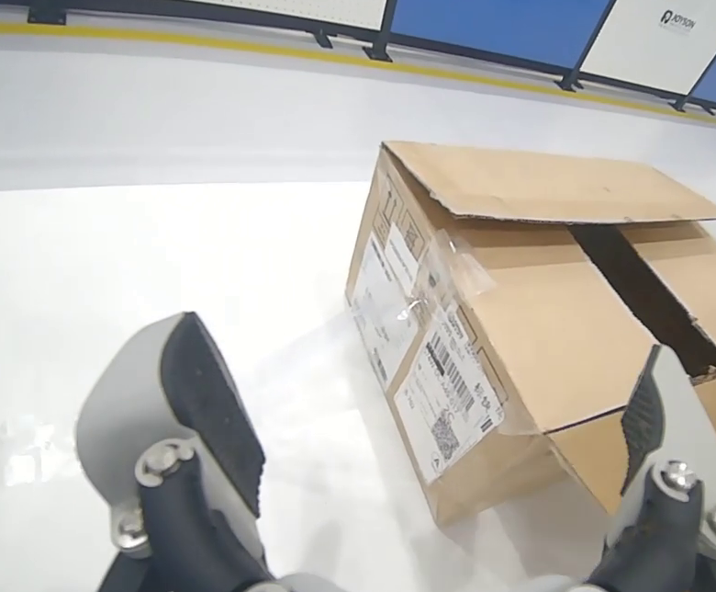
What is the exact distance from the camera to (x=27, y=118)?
1568 mm

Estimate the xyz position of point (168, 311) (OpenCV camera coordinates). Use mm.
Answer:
(-160, 13, 395)

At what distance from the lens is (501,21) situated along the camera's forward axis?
8.494 ft

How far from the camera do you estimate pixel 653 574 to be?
0.06 m

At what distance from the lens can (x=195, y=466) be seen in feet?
0.28

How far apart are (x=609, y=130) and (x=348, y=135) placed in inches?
76.80

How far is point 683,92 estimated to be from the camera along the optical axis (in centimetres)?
327.5

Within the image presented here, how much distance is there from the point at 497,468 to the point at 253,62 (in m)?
2.33

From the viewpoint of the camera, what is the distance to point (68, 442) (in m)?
0.31

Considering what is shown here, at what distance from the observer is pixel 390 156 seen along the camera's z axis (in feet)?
1.06

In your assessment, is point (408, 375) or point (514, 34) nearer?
point (408, 375)

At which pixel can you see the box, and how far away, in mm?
(435, 357), 282 mm

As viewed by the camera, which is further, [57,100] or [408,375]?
[57,100]

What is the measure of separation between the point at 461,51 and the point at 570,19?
74.7cm

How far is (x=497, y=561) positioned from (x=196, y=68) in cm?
221.1

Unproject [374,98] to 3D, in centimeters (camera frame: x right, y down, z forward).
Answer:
(8.0, -96.8, 222.2)

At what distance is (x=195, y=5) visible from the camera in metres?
2.17
